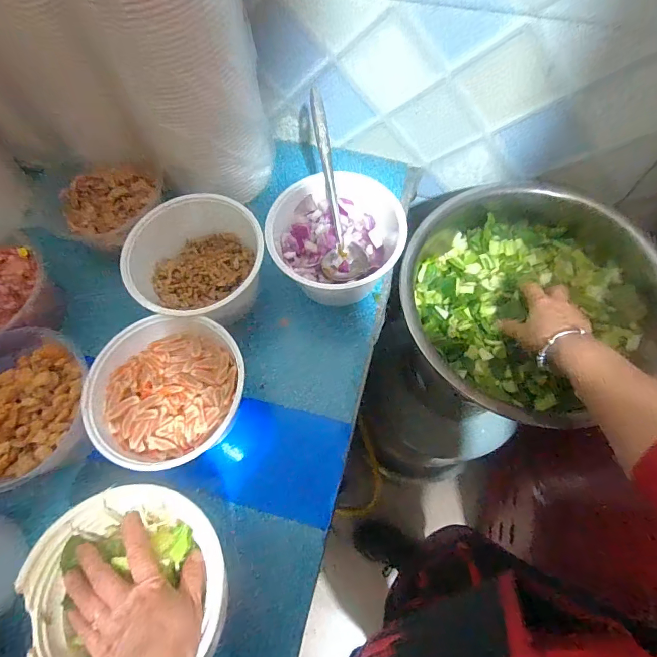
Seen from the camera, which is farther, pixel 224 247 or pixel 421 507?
pixel 421 507

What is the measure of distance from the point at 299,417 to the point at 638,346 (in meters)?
0.460

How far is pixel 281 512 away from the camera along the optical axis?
0.467 meters

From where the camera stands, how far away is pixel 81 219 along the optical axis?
0.571 m

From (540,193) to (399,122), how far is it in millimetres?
231

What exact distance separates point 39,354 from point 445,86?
602 mm

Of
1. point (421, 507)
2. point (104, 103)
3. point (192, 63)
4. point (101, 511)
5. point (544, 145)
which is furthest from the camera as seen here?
point (421, 507)

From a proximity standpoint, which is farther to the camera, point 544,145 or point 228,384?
point 544,145

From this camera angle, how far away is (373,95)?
57.2cm

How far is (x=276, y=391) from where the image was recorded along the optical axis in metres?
0.521

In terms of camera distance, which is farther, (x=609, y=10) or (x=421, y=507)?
(x=421, y=507)

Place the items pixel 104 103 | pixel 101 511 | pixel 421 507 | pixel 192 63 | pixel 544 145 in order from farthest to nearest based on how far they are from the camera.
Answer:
1. pixel 421 507
2. pixel 544 145
3. pixel 104 103
4. pixel 192 63
5. pixel 101 511

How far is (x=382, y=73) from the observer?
54.2 centimetres

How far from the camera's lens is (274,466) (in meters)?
0.489

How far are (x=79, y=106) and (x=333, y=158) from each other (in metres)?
0.357

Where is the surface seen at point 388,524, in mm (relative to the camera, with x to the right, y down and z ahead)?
(174, 567, 1169)

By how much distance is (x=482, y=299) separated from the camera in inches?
23.56

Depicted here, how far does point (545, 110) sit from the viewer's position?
0.531m

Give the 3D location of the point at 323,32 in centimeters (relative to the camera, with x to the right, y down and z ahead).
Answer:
(-0.7, -37.8, 51.8)

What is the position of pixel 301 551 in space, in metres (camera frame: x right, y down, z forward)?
(-0.030, 0.246, 0.446)

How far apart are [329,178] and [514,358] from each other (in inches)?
13.69

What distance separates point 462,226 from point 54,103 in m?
0.609

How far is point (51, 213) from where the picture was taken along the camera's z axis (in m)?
0.672
